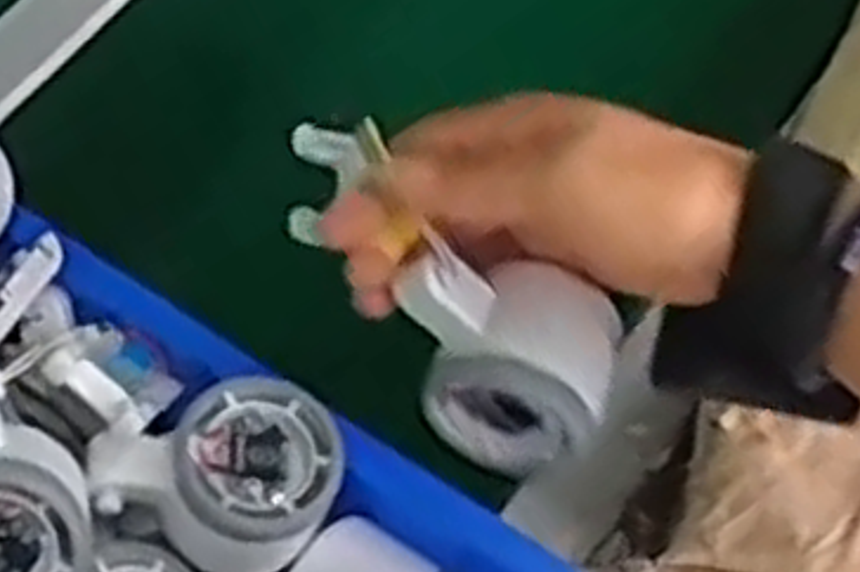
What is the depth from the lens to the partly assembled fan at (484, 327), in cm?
54.6
